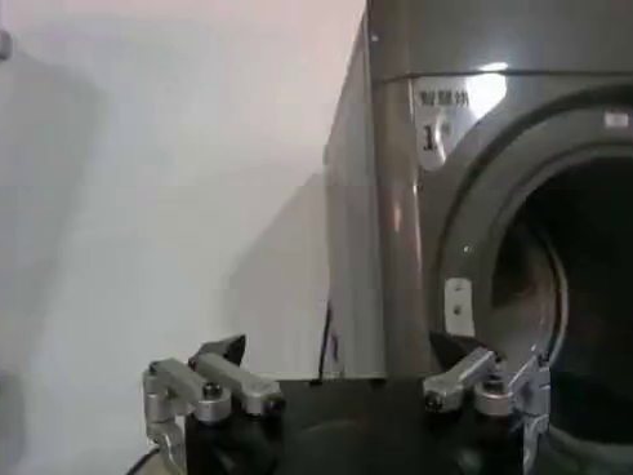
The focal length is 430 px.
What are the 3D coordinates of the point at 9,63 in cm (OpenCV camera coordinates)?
(-98.1, -55.4, 137.4)

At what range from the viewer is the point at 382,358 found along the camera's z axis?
0.555m

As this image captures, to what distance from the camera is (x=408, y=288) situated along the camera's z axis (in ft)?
1.766

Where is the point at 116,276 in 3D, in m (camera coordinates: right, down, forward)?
(-0.596, 0.118, 1.275)

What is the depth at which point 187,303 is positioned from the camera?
1273 mm

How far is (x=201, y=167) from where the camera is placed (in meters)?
1.354

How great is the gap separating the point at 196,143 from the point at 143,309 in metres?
0.536

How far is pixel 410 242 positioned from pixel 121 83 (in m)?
1.235

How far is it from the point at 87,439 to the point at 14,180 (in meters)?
0.801

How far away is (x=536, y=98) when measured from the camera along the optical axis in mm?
559

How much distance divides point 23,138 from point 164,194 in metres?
0.472

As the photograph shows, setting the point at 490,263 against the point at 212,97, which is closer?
the point at 490,263

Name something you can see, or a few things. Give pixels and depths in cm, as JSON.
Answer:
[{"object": "dryer", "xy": [529, 39], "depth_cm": 56.8}]

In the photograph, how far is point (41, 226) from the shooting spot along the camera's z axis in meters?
1.289

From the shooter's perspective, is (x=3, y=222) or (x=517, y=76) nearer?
(x=517, y=76)

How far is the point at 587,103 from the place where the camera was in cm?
56.4

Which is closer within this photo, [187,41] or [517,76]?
[517,76]

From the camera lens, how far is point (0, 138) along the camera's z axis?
132.9 cm
